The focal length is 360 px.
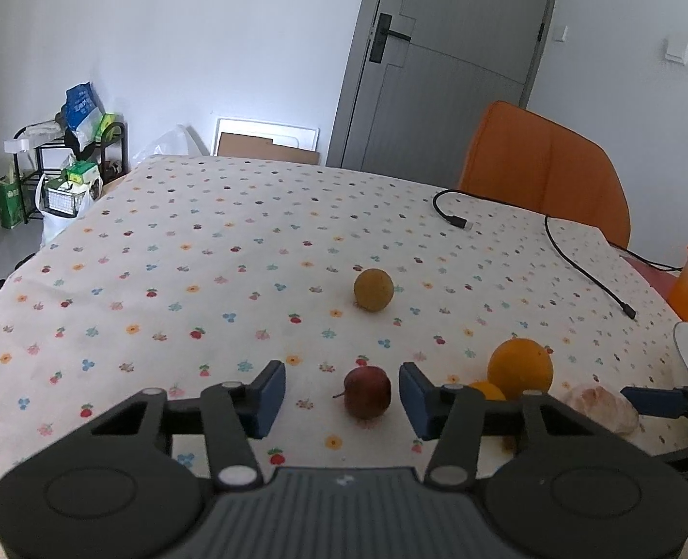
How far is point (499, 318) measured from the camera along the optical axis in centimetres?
24.1

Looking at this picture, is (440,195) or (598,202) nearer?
(440,195)

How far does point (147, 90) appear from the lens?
4.221 feet

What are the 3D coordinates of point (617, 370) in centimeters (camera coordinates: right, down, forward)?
(21.4, 7.1, 21.6)

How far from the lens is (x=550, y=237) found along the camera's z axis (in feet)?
1.31

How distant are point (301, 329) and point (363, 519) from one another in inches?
5.91

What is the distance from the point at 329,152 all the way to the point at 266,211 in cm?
133.4

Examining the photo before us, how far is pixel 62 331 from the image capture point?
14.9 centimetres

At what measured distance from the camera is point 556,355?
0.713 ft

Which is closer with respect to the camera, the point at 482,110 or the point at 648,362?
the point at 648,362

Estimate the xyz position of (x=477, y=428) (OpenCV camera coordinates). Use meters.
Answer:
(0.031, 0.035, 0.075)

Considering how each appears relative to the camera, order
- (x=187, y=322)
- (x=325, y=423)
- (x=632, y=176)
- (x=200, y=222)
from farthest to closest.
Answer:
(x=632, y=176), (x=200, y=222), (x=187, y=322), (x=325, y=423)

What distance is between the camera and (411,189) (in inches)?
16.83

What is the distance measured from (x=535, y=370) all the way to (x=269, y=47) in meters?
1.55

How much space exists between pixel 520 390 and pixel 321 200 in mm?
249

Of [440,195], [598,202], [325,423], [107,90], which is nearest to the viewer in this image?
[325,423]

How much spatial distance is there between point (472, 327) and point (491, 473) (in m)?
0.11

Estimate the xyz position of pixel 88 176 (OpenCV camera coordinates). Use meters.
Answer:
(-1.015, -0.416, 1.131)

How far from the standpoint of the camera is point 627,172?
87.4 cm

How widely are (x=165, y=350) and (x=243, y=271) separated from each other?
0.267 feet

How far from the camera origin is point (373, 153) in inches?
61.04

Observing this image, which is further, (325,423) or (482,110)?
(482,110)

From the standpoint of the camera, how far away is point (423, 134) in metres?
1.51
